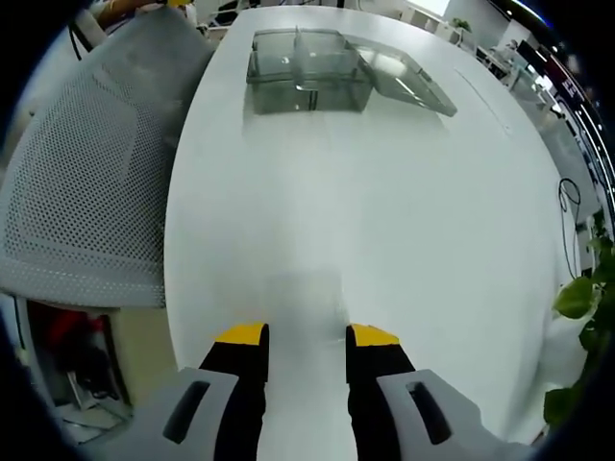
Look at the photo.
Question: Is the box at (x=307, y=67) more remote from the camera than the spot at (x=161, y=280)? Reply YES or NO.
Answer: YES.

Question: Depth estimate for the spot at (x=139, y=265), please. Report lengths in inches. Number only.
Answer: 4

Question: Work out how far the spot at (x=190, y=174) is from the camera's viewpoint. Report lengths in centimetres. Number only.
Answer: 15

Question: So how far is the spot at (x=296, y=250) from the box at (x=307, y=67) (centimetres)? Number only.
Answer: 19

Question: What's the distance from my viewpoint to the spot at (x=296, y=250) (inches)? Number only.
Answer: 5

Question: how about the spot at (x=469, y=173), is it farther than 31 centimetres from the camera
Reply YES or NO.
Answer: NO.

